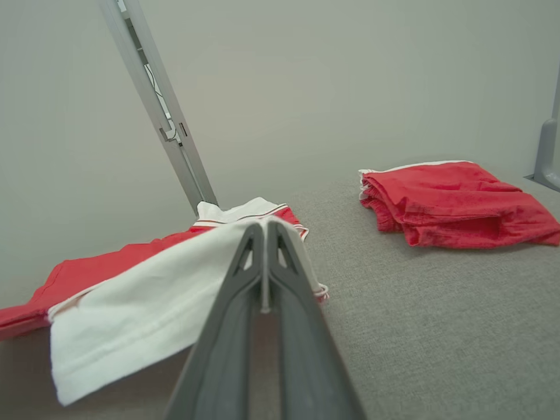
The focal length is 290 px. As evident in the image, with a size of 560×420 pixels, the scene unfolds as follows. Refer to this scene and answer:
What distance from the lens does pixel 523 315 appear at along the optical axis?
0.770ft

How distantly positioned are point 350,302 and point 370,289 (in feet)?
0.082

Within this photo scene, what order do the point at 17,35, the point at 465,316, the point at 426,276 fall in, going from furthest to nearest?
the point at 17,35, the point at 426,276, the point at 465,316

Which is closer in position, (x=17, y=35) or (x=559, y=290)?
(x=559, y=290)

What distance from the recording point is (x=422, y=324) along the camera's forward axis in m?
0.246

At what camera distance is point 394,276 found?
29.2 cm

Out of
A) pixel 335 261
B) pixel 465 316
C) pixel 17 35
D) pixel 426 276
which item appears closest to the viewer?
pixel 465 316

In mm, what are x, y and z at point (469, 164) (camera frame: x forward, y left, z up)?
(398, -249, 61)

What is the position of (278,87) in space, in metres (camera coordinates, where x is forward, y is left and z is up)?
(0.698, 0.005, 0.297)

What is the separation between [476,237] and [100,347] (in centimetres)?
32.9

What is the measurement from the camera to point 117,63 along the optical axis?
0.625 meters

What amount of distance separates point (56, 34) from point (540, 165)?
4.322 ft

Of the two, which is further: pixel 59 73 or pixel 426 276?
pixel 59 73

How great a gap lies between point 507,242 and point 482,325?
0.095 metres

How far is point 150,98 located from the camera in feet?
2.197

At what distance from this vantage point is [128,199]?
77.6 cm

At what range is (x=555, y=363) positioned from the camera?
20.1cm

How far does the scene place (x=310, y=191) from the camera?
49.7 cm

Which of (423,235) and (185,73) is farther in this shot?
(185,73)

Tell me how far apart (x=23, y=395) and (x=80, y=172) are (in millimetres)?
615

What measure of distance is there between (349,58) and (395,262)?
566 millimetres

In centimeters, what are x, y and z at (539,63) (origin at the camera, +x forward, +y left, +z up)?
(75.0, -65.6, 37.0)

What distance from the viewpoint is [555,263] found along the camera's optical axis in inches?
10.57
